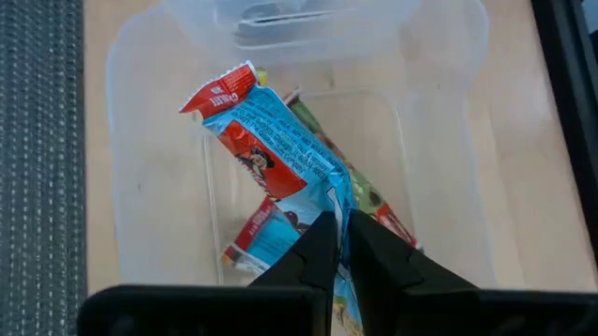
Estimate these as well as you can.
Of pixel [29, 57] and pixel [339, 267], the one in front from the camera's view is pixel [339, 267].
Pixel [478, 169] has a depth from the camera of 19.1 centimeters.
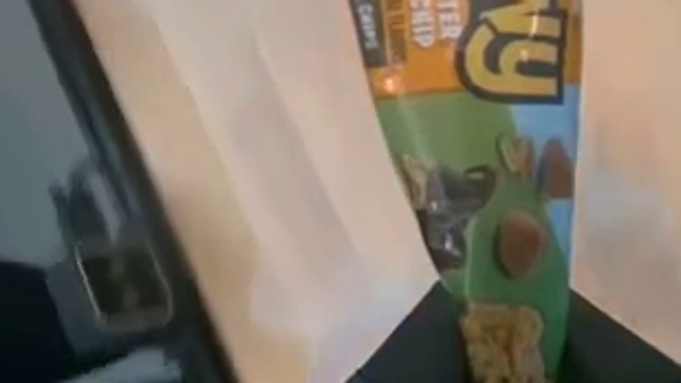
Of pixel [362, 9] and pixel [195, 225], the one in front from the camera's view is pixel [362, 9].
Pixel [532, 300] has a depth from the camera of 7.9 centimeters.
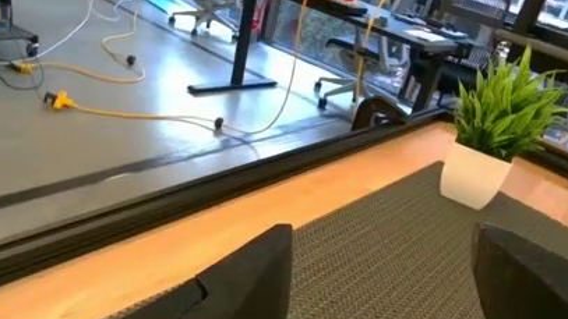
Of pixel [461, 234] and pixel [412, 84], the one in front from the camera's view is pixel [461, 234].
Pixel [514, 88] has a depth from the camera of 45.4 centimeters.
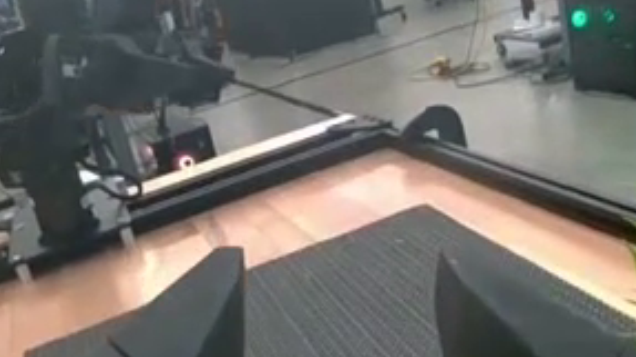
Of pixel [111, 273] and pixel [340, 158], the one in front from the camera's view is pixel [111, 273].
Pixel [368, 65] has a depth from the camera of 505.6 centimeters.
